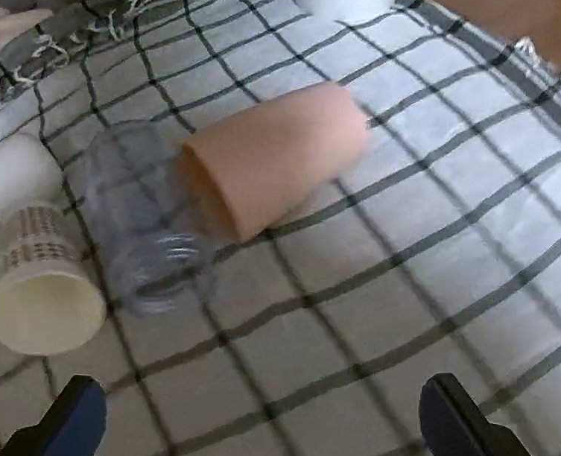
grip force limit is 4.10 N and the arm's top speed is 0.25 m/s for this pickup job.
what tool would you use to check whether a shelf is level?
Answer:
a spirit level
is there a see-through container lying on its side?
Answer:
yes
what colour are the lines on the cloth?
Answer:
dark grey
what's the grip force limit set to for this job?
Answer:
the grip force limit is 4.10 N.
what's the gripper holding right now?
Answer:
nothing
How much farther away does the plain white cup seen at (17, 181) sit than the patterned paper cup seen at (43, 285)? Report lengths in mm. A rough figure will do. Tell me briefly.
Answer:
Just about 66 mm.
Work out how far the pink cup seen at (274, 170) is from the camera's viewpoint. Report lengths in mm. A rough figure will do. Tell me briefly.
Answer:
257 mm or so.
